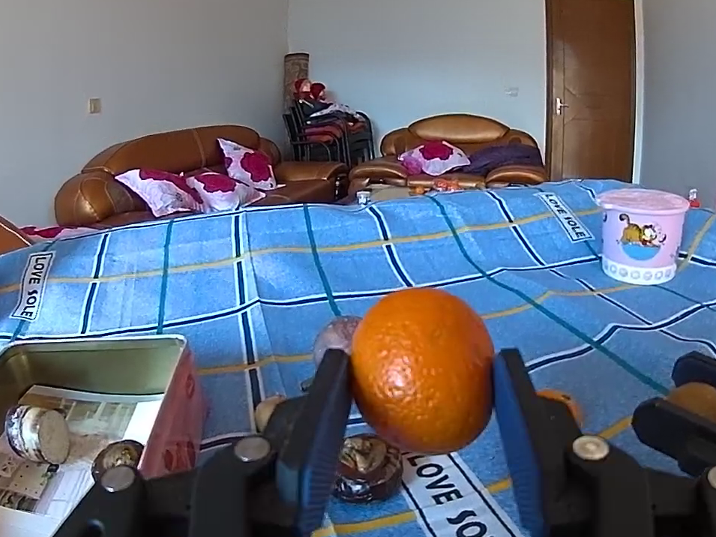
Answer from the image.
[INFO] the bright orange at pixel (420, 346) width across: 35 mm
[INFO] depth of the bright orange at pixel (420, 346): 109 mm
